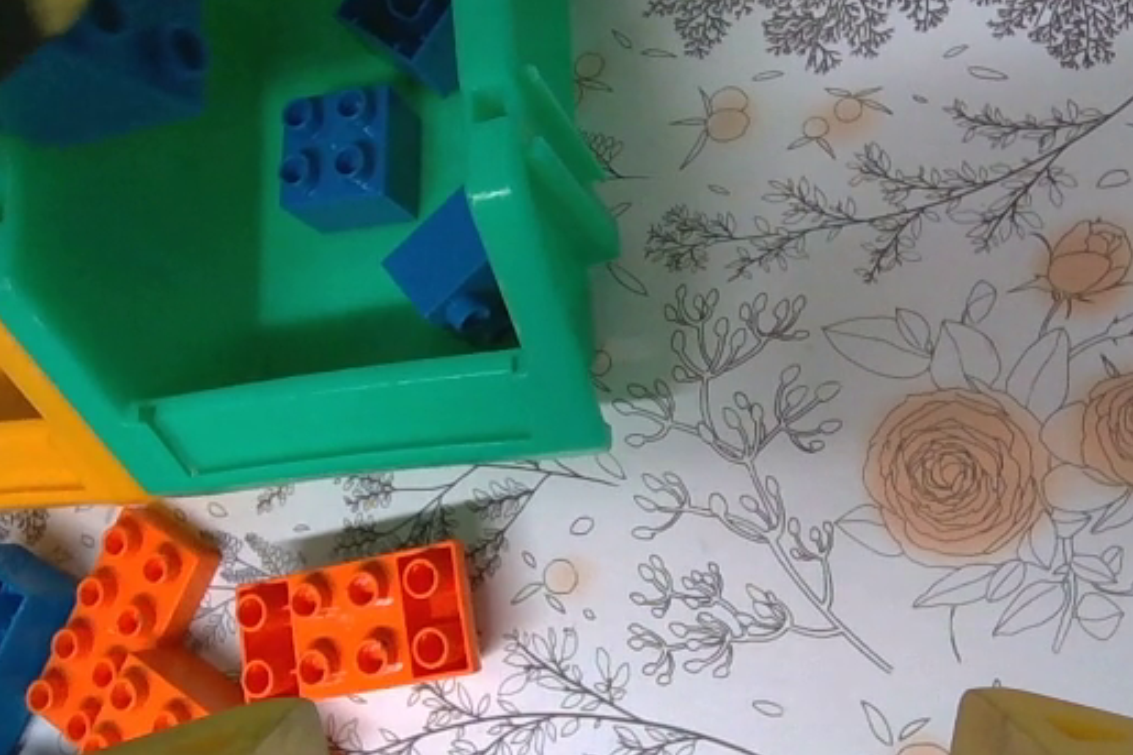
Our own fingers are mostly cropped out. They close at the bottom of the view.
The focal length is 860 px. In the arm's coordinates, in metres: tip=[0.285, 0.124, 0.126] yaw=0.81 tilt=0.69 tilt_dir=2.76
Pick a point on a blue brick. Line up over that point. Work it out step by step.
Blue brick: at (394, 5)
Where the gripper would land: (776, 649)
Gap right in the image ≈ -0.089 m
Gap up in the image ≈ 0.166 m
Image right, in the arm's axes = (cos(yaw), sin(yaw)) = (cos(0.81), sin(0.81)) = (0.689, 0.724)
Image up, in the arm's axes = (-sin(yaw), cos(yaw)) = (-0.724, 0.689)
Move = gap right × image right + gap up × image up = -0.089 × (0.689, 0.724) + 0.166 × (-0.724, 0.689) = (-0.182, 0.050) m
New position = tip + move = (0.285, 0.124) + (-0.182, 0.050) = (0.103, 0.174) m
Distance to move = √((-0.182)² + 0.050²) = 0.189 m
Lined up before moving (within 0.02 m)? 0.189 ≥ 0.02, so no
